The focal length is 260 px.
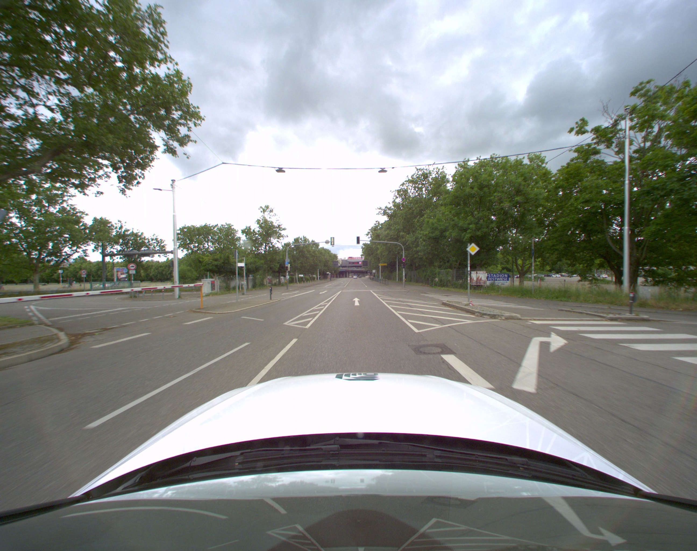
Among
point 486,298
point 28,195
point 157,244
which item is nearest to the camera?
point 28,195

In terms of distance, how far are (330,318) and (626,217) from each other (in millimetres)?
24794

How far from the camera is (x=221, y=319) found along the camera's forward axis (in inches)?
388

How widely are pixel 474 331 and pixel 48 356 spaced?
981 cm

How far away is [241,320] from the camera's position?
9687 mm

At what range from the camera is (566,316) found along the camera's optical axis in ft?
32.9

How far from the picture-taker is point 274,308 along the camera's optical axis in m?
13.2

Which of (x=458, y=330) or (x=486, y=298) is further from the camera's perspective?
(x=486, y=298)

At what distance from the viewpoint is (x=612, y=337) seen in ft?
21.7

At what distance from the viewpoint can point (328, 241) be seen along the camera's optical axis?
33.8m

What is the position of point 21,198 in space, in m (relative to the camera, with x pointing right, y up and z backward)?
(-17.49, 3.93, -13.76)

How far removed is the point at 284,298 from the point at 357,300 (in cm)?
620

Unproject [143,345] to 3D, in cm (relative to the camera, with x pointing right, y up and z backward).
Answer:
(-505, -169, -627)

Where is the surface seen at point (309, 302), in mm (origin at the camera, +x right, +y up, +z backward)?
(-2655, -1734, -15946)

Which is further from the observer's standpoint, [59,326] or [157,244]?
[157,244]

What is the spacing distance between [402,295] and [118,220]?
44.3 m

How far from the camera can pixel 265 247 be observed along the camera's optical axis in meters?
35.9

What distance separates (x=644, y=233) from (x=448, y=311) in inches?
541

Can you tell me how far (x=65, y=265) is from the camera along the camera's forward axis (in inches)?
1317

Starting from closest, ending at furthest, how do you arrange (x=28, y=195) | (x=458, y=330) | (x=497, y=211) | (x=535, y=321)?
1. (x=458, y=330)
2. (x=535, y=321)
3. (x=28, y=195)
4. (x=497, y=211)

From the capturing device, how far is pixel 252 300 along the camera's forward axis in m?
18.7

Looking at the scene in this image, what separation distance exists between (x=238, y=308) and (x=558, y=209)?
28737mm
